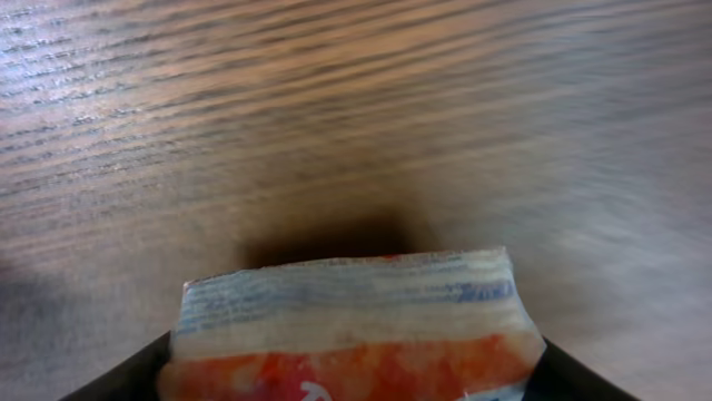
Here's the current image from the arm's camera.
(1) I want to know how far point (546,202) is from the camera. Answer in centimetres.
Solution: 10.1
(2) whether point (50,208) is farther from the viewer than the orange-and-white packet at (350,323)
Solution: yes
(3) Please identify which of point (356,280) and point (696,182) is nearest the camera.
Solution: point (356,280)
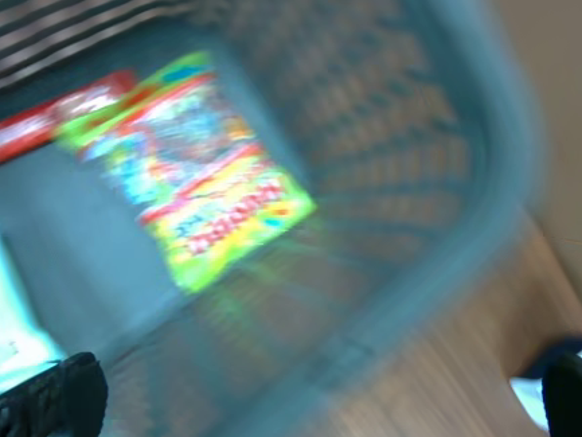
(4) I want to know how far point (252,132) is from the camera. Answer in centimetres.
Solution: 42.2
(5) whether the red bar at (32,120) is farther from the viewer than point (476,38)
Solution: yes
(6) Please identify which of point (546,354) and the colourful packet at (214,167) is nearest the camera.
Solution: colourful packet at (214,167)
